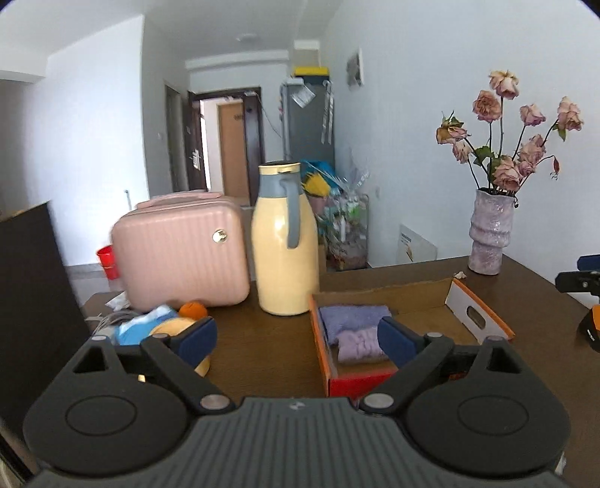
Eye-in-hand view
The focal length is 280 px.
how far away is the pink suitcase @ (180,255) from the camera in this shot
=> approximately 54.7 centimetres
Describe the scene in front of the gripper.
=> A dark brown table holds a pink hard-shell case, a pale yellow jug, a vase of faded pink flowers and an open cardboard box with folded cloth in it. Behind the table is a white-walled room with an open door. The dark gripper fingers reach in from the bottom of the view.
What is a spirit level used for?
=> It is used to check whether a surface is perfectly horizontal or vertical.
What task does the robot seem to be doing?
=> It seems to be placing folded cloths in an open box or taking them out, though a single photo doesn't show which.
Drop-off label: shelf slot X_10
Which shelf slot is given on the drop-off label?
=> Shelf slot X_10
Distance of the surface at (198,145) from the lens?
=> approximately 397.6 centimetres
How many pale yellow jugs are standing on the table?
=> One
